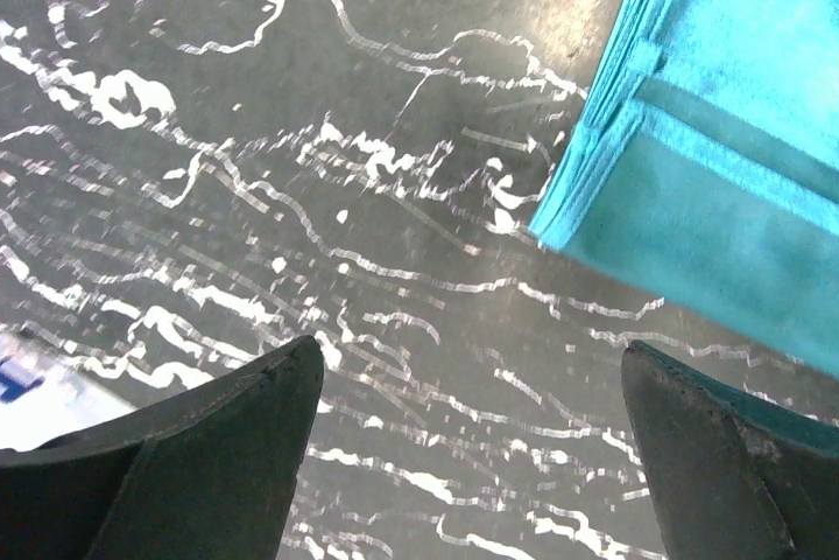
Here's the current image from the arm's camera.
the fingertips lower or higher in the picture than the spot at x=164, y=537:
higher
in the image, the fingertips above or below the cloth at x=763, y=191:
below
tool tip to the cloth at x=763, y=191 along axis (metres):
0.052
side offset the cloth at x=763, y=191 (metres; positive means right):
+0.100
